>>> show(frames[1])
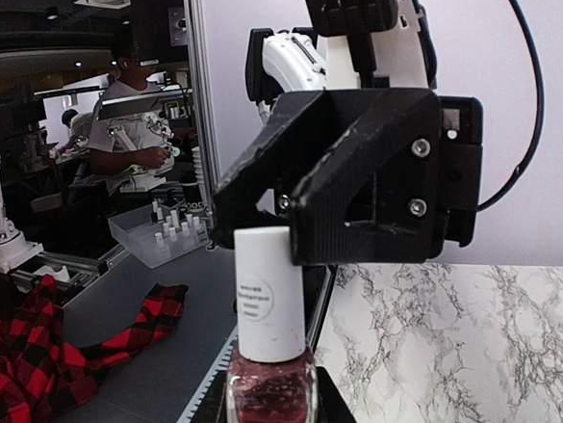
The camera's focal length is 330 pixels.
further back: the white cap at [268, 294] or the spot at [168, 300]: the spot at [168, 300]
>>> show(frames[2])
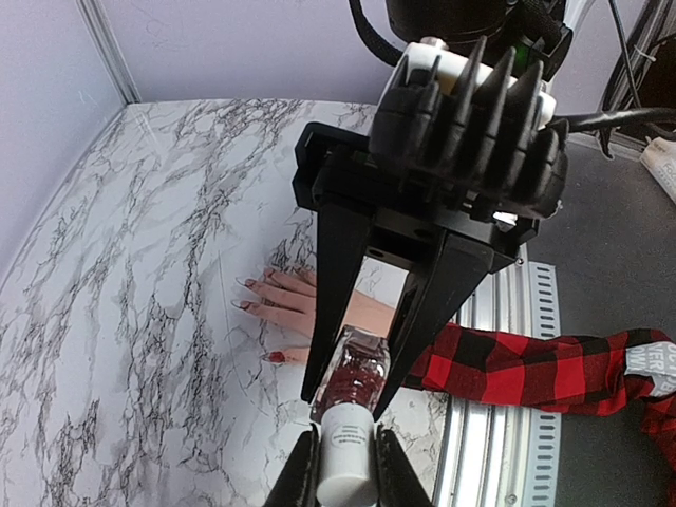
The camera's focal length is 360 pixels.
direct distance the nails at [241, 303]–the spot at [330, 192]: 0.275 m
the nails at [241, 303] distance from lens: 0.369 m
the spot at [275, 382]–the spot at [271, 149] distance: 0.347 m
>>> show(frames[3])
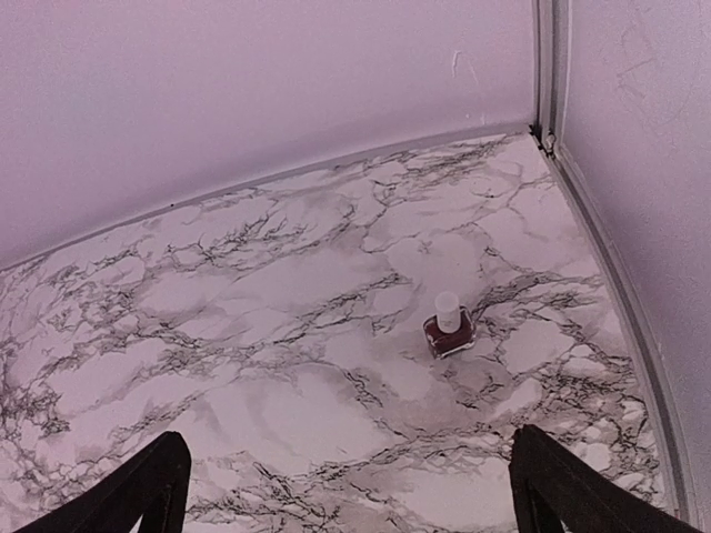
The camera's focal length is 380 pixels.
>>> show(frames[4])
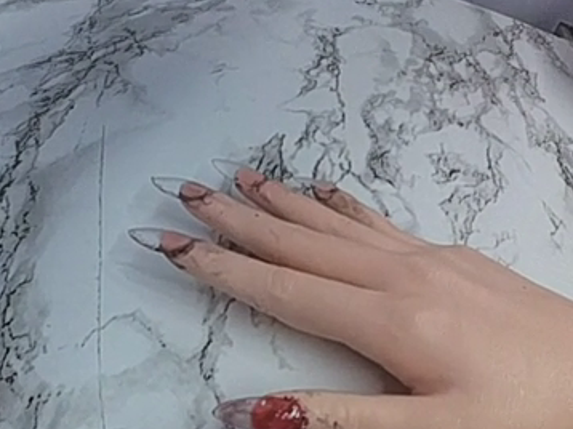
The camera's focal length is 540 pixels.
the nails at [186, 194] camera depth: 0.199 m
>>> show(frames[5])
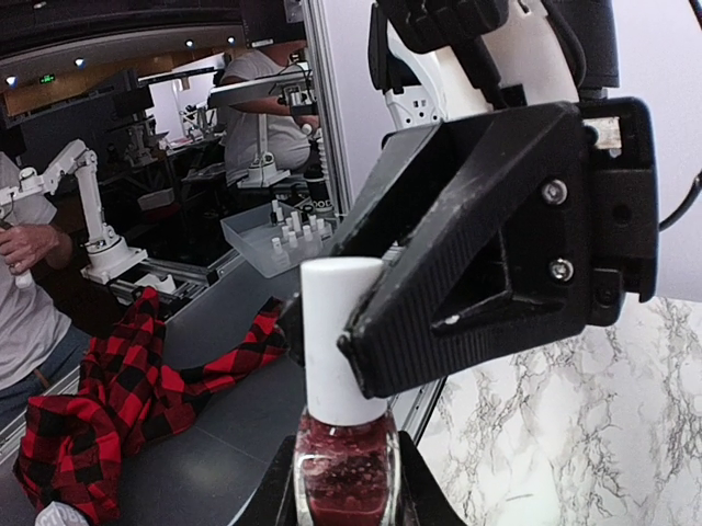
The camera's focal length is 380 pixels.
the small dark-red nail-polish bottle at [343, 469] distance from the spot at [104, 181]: 3.175 m
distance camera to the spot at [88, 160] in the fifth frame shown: 0.769 m
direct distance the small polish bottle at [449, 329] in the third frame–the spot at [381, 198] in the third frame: 0.188 m
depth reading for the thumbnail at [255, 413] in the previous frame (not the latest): 0.143 m
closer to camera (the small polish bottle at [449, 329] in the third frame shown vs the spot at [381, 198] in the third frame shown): the small polish bottle at [449, 329] in the third frame shown
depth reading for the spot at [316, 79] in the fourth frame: 0.310 m
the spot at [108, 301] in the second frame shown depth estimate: 0.400 m
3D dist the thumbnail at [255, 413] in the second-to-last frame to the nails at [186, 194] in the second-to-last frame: 0.089 m
